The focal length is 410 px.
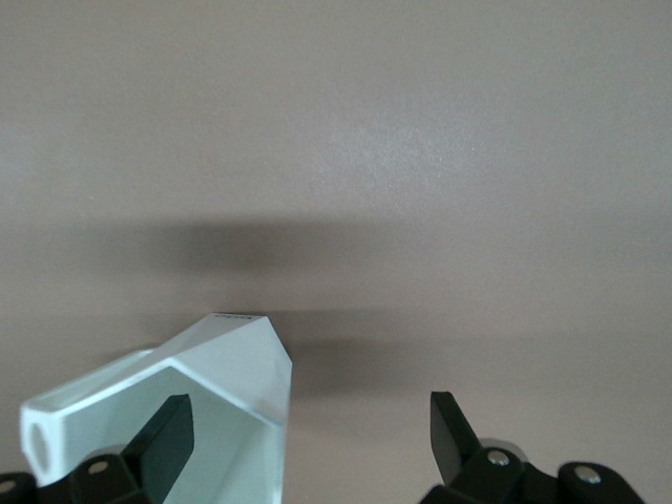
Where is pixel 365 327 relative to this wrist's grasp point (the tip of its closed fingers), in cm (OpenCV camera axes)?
(2.7, -1.7, 7.3)

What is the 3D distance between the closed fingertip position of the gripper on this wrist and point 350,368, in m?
0.079

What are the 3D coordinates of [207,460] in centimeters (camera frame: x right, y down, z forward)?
(-6.5, 10.3, 20.0)

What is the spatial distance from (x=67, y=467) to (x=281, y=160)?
16.5 centimetres

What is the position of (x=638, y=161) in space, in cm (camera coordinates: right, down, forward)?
(16.7, -5.1, 22.3)

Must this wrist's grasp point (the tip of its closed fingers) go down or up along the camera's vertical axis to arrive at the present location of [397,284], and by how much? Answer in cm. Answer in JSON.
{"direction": "up", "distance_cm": 4.2}

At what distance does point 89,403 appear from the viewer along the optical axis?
16.2 cm

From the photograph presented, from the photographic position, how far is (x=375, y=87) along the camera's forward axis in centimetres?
21.8

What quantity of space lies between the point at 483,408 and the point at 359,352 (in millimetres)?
84

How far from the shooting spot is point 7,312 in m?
0.235

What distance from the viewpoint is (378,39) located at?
21.4 cm

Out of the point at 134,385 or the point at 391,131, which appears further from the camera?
the point at 391,131

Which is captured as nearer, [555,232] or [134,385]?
[134,385]

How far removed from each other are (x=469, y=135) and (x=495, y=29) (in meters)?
0.056

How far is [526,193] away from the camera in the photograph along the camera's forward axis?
0.741 feet

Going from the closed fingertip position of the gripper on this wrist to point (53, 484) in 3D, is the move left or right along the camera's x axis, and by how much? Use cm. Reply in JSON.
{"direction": "left", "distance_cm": 6.4}

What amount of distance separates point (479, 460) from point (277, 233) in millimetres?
157

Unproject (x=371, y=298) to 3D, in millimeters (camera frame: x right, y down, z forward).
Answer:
(19, 26, 234)

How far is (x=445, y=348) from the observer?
23.9 cm

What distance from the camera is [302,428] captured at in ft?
0.805

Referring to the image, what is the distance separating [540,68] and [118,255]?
255 millimetres

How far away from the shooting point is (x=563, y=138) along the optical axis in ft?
0.727

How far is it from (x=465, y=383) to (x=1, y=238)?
28.1cm

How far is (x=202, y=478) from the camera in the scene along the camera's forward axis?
0.629ft

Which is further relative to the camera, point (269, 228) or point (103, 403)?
point (269, 228)
